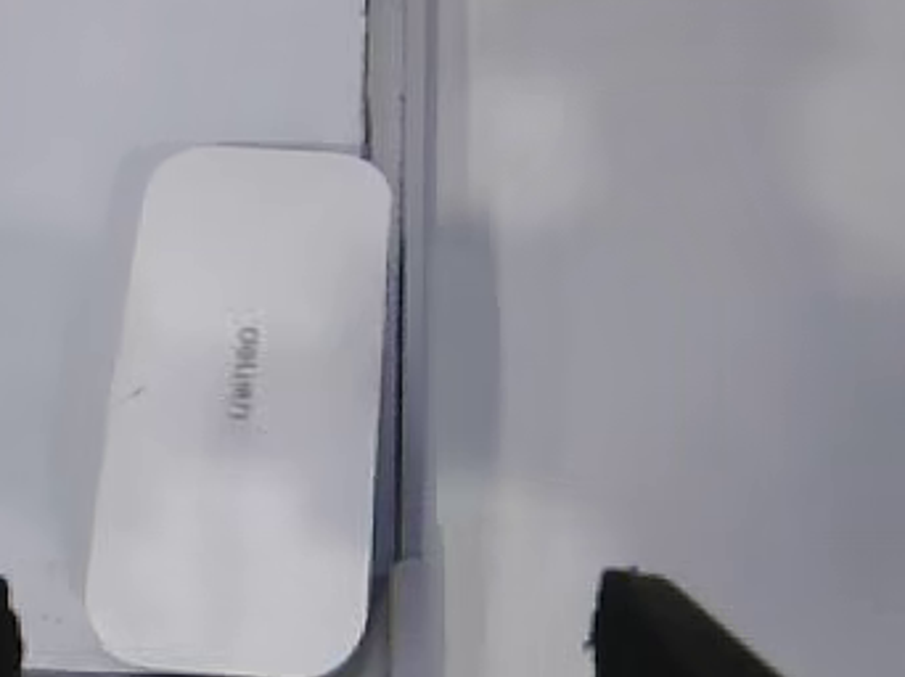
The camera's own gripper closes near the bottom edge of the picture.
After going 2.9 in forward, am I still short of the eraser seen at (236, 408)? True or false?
True
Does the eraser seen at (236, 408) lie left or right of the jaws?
Left
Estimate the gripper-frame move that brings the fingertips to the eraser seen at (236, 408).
Left 0.5 in, down 2.0 in and forward 6.4 in
